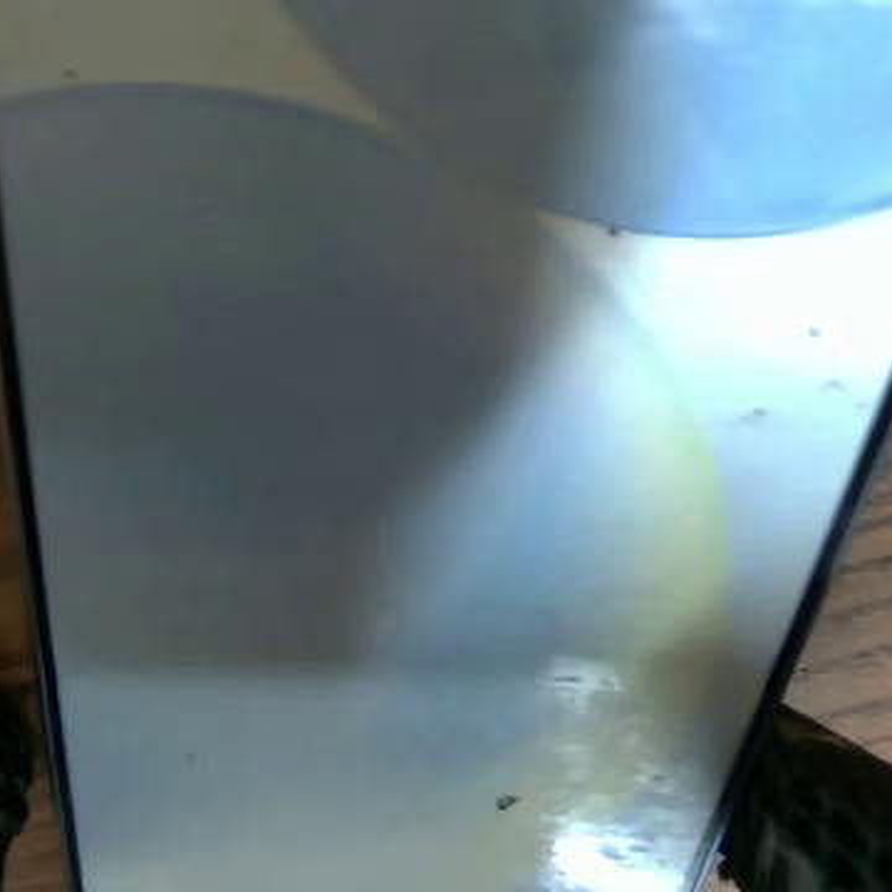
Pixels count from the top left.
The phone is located six centimetres from the end effector's fingertips.
